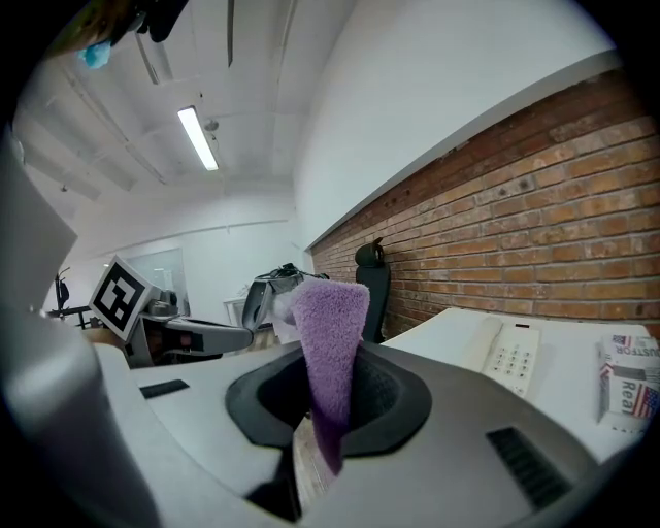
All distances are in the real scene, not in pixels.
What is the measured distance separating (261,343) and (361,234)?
2286 millimetres

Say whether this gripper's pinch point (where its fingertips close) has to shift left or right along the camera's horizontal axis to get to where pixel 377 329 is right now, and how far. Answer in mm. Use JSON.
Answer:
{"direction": "right", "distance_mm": 249}

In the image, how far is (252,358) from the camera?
6.6 centimetres

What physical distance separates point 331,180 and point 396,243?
2.922 ft

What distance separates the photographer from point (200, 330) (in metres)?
0.134

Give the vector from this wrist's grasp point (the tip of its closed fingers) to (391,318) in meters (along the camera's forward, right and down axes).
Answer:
(0.974, 0.450, 0.357)

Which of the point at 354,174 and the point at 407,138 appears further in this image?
the point at 354,174

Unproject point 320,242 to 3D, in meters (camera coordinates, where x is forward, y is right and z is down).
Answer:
(2.502, -0.187, -0.327)

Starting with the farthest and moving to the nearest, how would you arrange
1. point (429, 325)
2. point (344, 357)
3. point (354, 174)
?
1. point (354, 174)
2. point (429, 325)
3. point (344, 357)

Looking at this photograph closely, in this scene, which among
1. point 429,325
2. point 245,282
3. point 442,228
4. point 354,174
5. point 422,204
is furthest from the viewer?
point 245,282

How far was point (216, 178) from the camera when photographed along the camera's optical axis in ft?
8.787

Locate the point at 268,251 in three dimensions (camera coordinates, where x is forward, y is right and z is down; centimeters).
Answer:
(307.1, -130.0, -24.5)

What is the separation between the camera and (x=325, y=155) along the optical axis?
1.397 metres

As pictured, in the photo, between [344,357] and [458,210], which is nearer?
[344,357]

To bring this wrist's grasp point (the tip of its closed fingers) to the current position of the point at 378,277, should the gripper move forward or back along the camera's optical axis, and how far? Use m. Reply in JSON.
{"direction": "forward", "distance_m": 0.722}

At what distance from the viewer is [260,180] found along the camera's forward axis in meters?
3.015

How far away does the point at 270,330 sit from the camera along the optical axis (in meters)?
2.831

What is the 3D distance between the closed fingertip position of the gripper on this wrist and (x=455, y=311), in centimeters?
75.0

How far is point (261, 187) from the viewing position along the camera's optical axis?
3.023m

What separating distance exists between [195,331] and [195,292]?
11.791ft

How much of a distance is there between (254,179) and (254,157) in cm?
68.8

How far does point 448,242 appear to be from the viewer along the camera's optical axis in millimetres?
618

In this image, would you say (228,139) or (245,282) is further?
(245,282)

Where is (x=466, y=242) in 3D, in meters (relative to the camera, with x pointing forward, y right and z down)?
(0.532, 0.567, -0.085)

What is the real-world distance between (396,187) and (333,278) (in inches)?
59.95

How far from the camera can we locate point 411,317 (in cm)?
88.5

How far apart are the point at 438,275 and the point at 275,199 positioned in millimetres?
3326
